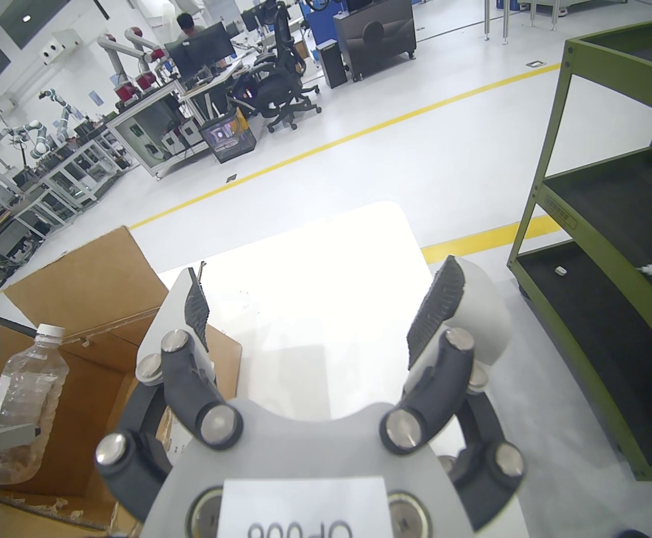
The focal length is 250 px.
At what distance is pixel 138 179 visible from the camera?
3897 mm

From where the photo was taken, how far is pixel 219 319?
20.22 inches

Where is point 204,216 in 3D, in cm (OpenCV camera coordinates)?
(-99.3, -39.4, 219.2)

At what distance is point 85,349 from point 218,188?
7.550 feet

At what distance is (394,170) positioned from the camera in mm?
1590

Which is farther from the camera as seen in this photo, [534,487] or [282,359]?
[534,487]

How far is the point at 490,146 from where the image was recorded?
1.389 m

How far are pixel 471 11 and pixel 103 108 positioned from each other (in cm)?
674.8

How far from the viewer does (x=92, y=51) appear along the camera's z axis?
164.39 inches

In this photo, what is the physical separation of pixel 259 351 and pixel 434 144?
1.759 metres

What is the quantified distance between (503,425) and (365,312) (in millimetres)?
673

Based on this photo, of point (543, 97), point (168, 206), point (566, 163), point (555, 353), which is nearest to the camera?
point (555, 353)

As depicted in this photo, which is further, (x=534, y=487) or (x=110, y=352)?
(x=534, y=487)

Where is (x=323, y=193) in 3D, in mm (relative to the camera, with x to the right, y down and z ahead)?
(54, -471, 1726)

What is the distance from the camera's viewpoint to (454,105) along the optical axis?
181.0cm

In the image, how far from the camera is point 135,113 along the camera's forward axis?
295.0 centimetres

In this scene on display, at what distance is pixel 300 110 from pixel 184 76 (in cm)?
142.0

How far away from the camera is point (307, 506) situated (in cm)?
4.7

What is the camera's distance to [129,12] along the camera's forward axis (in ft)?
13.355

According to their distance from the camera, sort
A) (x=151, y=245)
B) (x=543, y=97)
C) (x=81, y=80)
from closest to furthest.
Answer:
(x=543, y=97)
(x=151, y=245)
(x=81, y=80)

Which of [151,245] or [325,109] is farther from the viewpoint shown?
[325,109]

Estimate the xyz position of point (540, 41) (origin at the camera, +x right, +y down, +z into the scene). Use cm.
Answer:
(218.2, -211.8, 200.9)

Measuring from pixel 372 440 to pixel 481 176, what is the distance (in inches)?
63.32
